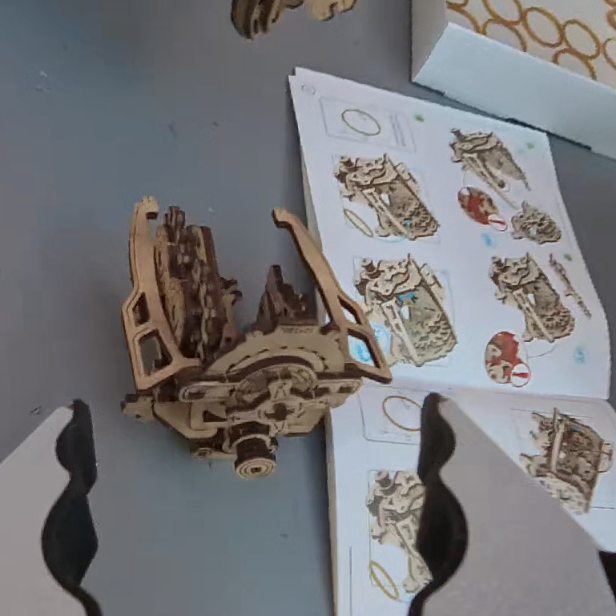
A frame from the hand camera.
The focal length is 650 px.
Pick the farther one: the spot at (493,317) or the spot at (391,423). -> the spot at (493,317)
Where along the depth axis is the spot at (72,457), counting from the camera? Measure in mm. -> 111 mm
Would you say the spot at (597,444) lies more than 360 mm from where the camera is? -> no
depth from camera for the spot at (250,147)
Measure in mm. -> 297 mm
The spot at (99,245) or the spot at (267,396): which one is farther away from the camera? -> the spot at (99,245)
